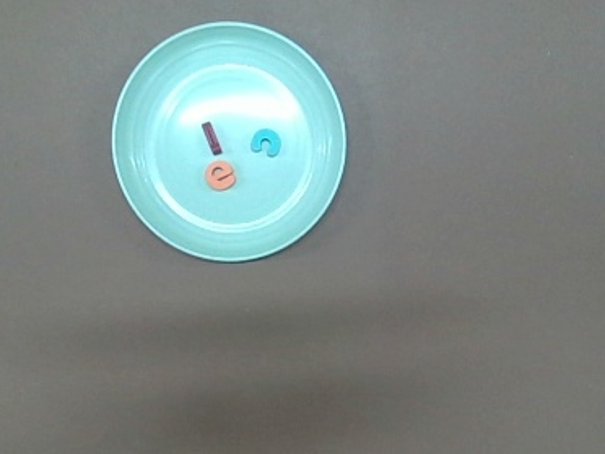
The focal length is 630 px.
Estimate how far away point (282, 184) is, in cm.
55.7
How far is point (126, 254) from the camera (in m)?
0.572
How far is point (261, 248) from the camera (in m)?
0.552
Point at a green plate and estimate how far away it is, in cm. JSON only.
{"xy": [169, 77], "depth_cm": 53.7}
